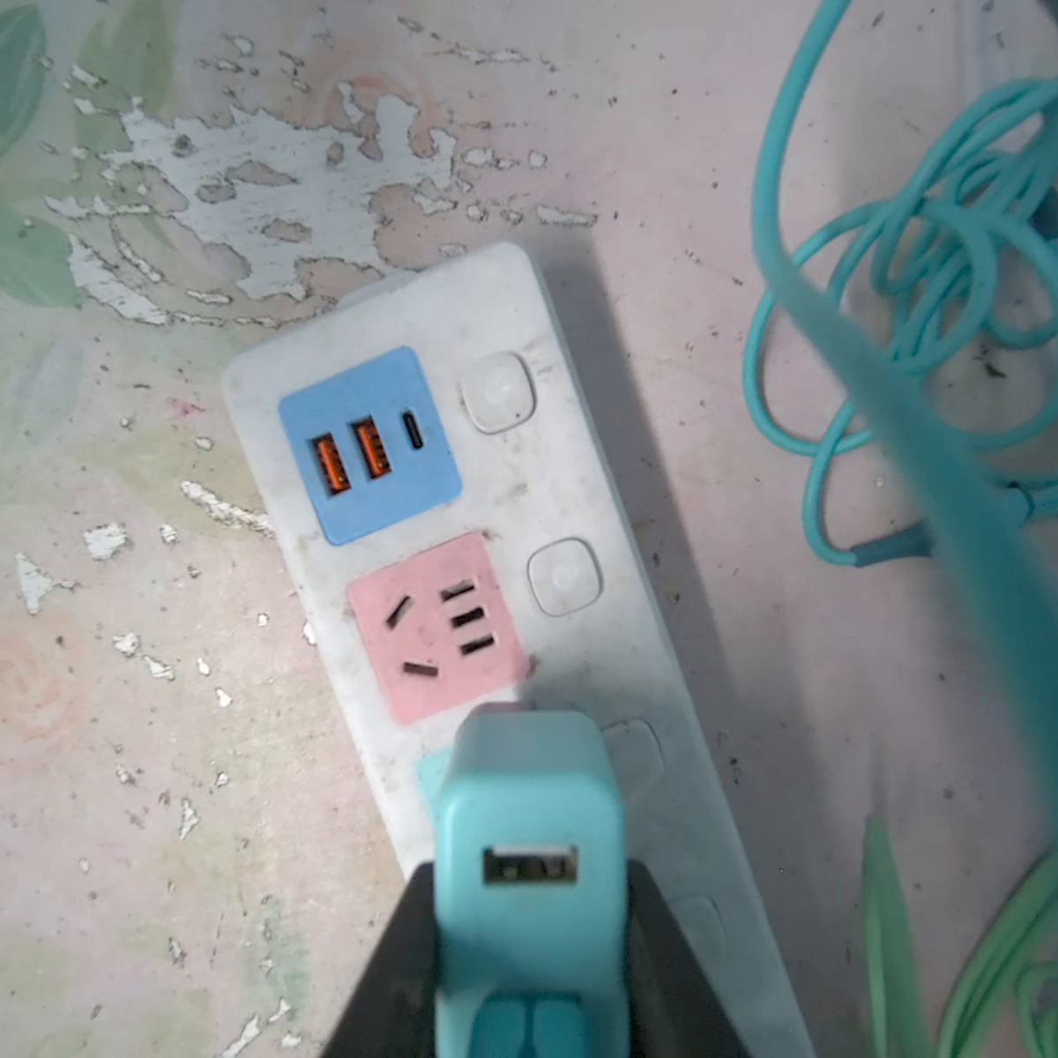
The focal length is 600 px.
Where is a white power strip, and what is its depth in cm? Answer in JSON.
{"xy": [434, 479], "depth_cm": 13.6}
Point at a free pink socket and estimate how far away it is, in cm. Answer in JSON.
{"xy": [434, 622], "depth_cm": 13.8}
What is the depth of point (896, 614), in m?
0.17
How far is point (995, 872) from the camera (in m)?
0.17
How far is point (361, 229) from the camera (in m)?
0.16
